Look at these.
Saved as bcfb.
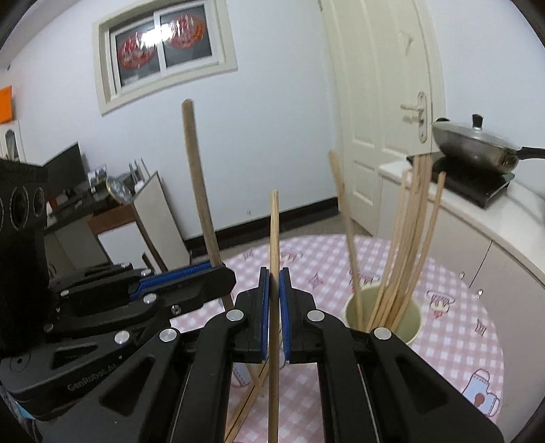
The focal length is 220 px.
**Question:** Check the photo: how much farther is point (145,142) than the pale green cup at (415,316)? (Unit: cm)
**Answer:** 107.6

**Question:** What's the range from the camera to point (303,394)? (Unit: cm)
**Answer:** 18.6

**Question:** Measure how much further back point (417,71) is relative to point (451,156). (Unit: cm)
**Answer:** 20.4

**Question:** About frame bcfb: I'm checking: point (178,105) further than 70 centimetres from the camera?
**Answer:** yes

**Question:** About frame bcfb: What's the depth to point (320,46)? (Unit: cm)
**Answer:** 116.8

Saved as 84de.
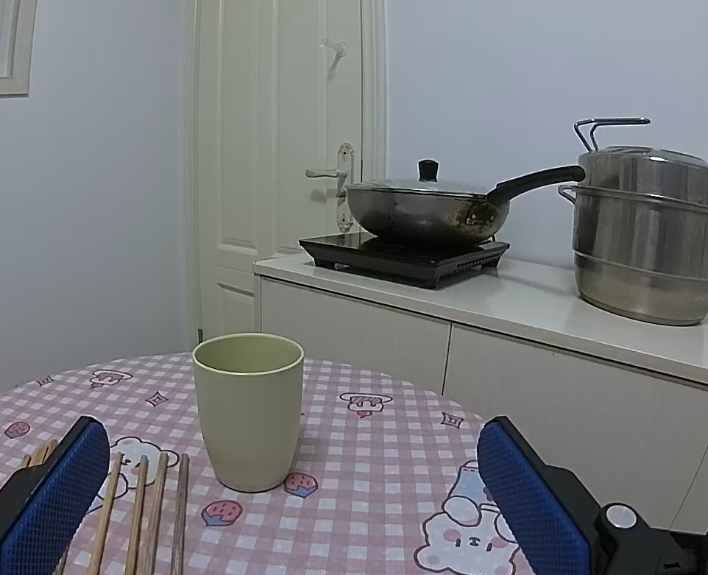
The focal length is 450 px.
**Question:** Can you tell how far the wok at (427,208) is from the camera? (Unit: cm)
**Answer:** 73.0

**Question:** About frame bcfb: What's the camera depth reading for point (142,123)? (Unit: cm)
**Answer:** 116.3

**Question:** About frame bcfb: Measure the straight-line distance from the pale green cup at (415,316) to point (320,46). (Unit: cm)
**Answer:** 171.9

